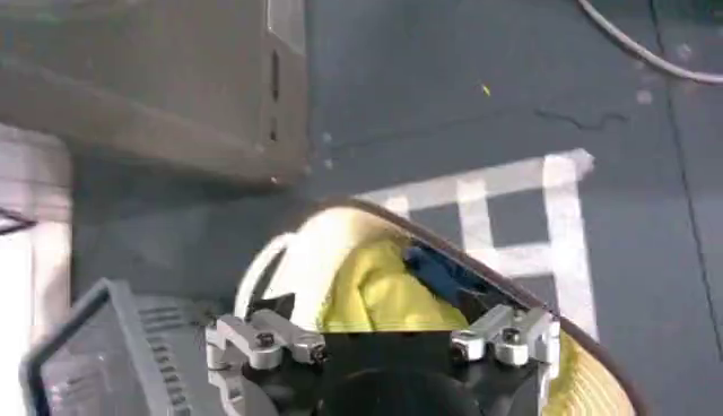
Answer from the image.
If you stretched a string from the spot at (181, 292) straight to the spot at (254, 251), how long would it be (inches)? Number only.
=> 10.3
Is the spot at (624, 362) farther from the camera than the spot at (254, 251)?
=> no
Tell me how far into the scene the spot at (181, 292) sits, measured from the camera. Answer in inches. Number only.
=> 37.8
